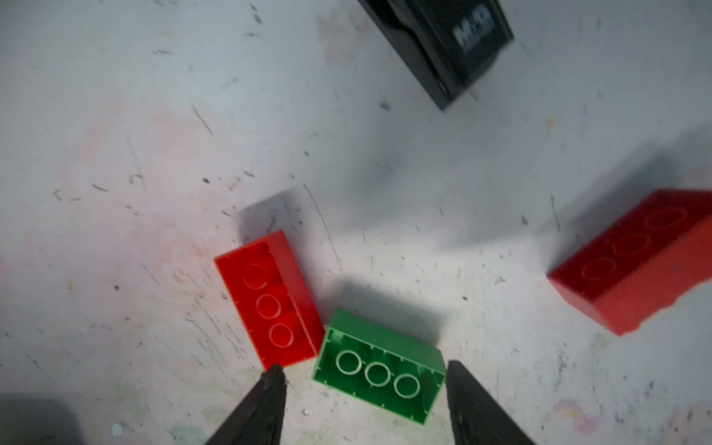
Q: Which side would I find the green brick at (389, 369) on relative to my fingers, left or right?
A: Right.
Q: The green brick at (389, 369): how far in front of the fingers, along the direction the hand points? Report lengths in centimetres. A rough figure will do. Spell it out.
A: Two centimetres.
